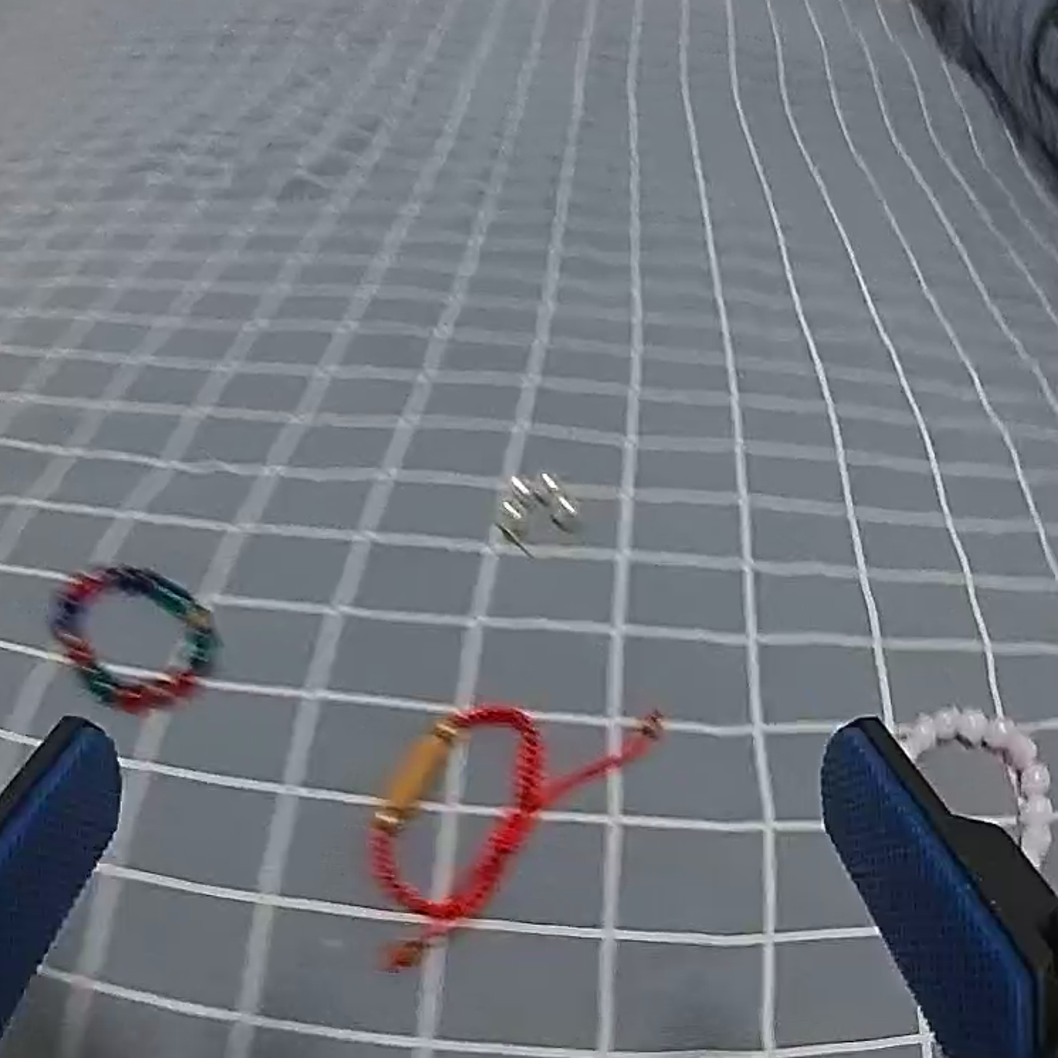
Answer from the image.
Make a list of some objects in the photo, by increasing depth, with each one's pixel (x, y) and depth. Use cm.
- red braided bracelet: [403, 793]; 24.9 cm
- multicolored bead bracelet: [138, 692]; 27.3 cm

